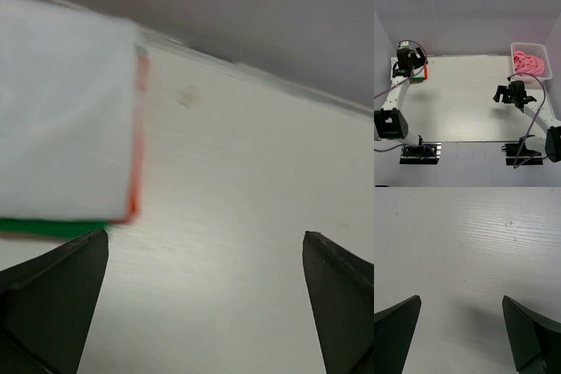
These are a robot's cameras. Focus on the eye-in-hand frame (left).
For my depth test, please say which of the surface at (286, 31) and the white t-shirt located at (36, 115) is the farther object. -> Measured from the camera, the farther of the surface at (286, 31) and the white t-shirt located at (36, 115) is the surface at (286, 31).
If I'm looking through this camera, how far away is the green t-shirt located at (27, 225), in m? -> Relative to the camera, the green t-shirt located at (27, 225) sits at a depth of 0.340 metres.
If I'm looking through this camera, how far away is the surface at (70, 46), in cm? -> The surface at (70, 46) has a depth from the camera of 36.8 centimetres.
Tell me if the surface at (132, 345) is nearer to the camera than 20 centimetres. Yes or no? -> no
